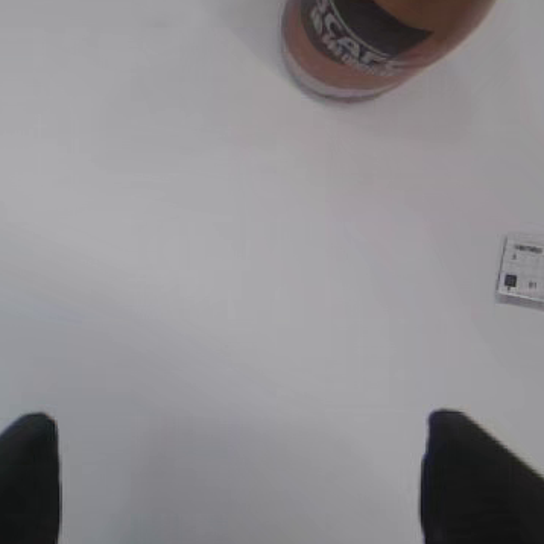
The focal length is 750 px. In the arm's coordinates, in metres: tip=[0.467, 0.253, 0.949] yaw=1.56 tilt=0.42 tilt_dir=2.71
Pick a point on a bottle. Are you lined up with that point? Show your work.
Bottle: at (385, 2)
Spot straight below the gripper: (155, 353)
Gap right in the image ≈ 0.060 m
Gap up in the image ≈ 0.113 m
Image right, in the arm's axes = (cos(yaw), sin(yaw)) = (cos(1.56), sin(1.56)) = (0.011, 1.000)
Image up, in the arm's axes = (-sin(yaw), cos(yaw)) = (-1.000, 0.011)
Move = gap right × image right + gap up × image up = 0.060 × (0.011, 1.000) + 0.113 × (-1.000, 0.011) = (-0.112, 0.061) m
New position = tip + move = (0.467, 0.253) + (-0.112, 0.061) = (0.355, 0.314) m
Length of the move = √((-0.112)² + 0.061²) = 0.128 m
Lined up (within 0.02 m)? 0.128 ≥ 0.02, so no
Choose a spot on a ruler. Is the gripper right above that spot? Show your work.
Ruler: at (543, 275)
Spot straight below the gripper: (155, 353)
Gap right in the image ≈ 0.169 m
Gap up in the image ≈ 0.032 m
Image right, in the arm's axes = (cos(yaw), sin(yaw)) = (cos(1.56), sin(1.56)) = (0.011, 1.000)
Image up, in the arm's axes = (-sin(yaw), cos(yaw)) = (-1.000, 0.011)
Move = gap right × image right + gap up × image up = 0.169 × (0.011, 1.000) + 0.032 × (-1.000, 0.011) = (-0.030, 0.169) m
New position = tip + move = (0.467, 0.253) + (-0.030, 0.169) = (0.437, 0.422) m
Length of the move = √((-0.030)² + 0.169²) = 0.172 m
Lined up (within 0.02 m)? 0.172 ≥ 0.02, so no
